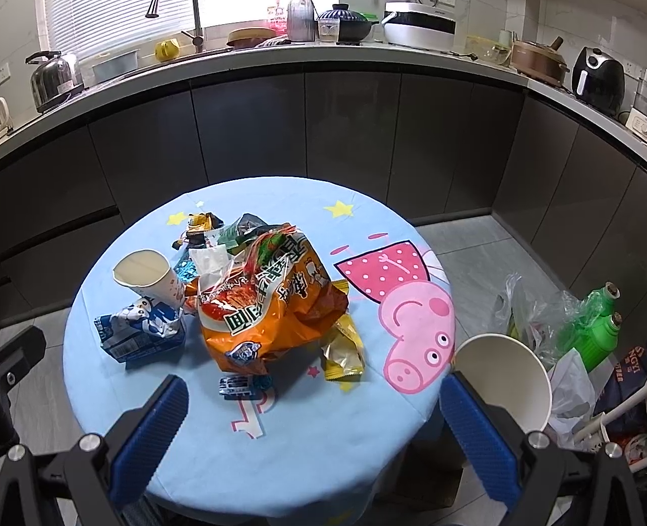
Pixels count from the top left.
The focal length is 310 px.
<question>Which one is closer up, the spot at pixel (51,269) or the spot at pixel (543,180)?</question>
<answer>the spot at pixel (51,269)</answer>
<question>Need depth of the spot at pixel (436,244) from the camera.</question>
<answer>1348 millimetres</answer>
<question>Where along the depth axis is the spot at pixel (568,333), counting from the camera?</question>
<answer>703 millimetres</answer>
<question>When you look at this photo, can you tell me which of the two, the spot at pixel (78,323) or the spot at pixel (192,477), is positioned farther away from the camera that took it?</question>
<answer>the spot at pixel (78,323)</answer>
